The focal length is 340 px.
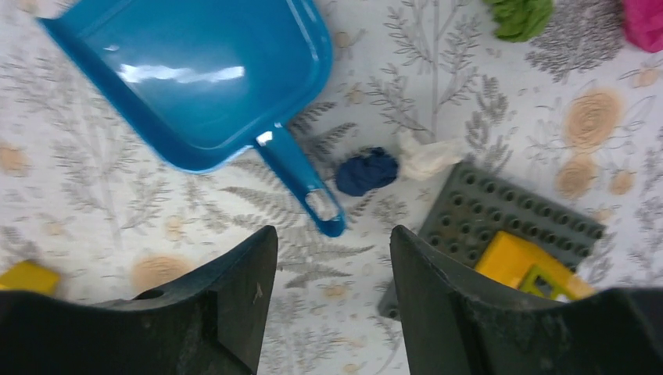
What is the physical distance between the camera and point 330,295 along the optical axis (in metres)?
0.255

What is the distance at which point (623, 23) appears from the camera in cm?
20.7

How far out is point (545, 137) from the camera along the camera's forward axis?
227 mm

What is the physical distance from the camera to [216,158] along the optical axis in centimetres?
20.1

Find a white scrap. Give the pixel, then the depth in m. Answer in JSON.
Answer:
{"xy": [425, 156], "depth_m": 0.204}

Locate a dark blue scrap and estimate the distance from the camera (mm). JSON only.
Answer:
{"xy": [368, 172], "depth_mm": 195}

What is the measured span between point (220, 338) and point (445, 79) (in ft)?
0.627

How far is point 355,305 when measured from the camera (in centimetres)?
26.0

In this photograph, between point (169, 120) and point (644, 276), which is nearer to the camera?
point (169, 120)

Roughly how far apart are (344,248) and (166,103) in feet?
0.484

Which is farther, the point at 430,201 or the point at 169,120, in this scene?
the point at 430,201

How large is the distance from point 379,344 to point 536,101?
0.704 ft

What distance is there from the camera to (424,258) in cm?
10.0

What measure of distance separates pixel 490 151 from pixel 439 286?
172mm

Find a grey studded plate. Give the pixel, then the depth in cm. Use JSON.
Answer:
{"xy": [501, 219], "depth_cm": 23.3}

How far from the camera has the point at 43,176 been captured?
0.681 feet

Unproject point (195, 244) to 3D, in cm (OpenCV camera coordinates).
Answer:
(-9.6, 3.7, 23.2)

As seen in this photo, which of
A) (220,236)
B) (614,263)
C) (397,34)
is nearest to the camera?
(397,34)

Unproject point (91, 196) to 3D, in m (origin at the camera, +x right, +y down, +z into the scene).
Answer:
(-0.156, 0.003, 0.214)

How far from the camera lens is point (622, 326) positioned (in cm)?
3.3
